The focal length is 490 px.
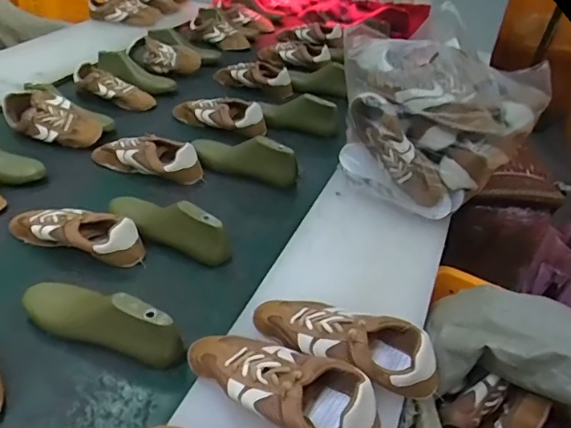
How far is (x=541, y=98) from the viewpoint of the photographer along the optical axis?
84.6 cm

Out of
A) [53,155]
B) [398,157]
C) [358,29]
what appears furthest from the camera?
[53,155]

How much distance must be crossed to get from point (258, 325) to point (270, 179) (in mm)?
433

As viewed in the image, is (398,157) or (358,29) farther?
(358,29)

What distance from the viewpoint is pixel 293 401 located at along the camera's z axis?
20.49 inches

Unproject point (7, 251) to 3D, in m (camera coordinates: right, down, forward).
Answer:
(-0.472, 0.063, 0.839)

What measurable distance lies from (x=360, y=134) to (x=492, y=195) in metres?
0.61

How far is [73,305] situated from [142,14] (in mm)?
1391

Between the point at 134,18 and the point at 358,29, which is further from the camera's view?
the point at 134,18

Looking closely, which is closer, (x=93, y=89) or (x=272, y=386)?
(x=272, y=386)

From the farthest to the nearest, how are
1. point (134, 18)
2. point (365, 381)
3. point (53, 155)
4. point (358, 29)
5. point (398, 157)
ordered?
point (134, 18) → point (53, 155) → point (358, 29) → point (398, 157) → point (365, 381)

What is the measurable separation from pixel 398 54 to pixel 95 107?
2.844ft

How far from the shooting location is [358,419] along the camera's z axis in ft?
1.64

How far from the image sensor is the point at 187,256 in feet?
2.83

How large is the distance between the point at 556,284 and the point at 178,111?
141.5cm

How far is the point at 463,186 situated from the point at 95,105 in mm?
990

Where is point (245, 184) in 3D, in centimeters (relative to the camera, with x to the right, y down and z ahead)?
(-8.5, -6.2, 103.1)

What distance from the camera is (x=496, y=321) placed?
0.64m

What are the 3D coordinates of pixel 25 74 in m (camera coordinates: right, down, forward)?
(-0.708, -0.381, 1.346)

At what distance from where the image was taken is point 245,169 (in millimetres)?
1049

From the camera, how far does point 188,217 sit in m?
0.82

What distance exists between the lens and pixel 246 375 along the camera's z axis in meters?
0.56

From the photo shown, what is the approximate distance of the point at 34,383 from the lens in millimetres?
640
